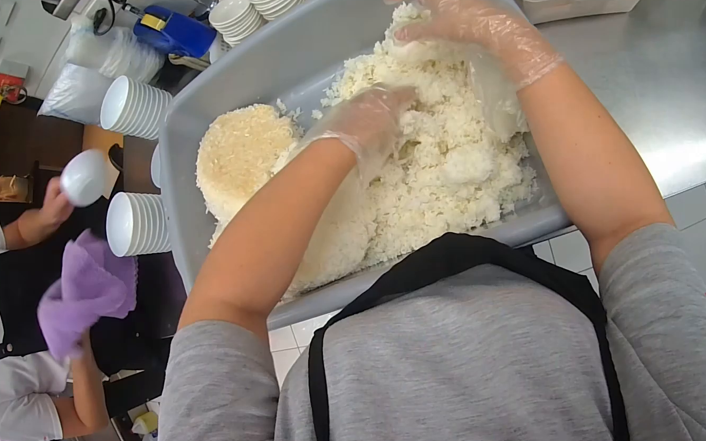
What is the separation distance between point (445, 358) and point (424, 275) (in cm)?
8.8

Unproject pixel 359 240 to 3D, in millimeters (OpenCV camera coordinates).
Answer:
(8, 24, 387)

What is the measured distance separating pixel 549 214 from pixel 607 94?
27.4 centimetres

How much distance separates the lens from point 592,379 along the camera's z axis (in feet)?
0.382

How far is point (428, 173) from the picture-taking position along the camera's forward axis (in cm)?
37.8

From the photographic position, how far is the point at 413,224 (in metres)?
0.383

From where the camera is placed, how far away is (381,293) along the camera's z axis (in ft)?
0.779

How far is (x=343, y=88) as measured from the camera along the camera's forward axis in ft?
1.444

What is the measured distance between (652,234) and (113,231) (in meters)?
0.697

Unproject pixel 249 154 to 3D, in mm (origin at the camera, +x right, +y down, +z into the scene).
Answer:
(-139, -89, 414)

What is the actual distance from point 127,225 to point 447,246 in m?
0.489

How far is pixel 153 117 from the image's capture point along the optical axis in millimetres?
551

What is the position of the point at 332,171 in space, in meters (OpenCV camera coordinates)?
(-0.019, -0.045, 0.294)

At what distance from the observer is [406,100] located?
14.29 inches

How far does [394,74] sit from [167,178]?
1.161ft

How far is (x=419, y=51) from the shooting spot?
0.360 m

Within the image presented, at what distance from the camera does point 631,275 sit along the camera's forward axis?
0.149 m
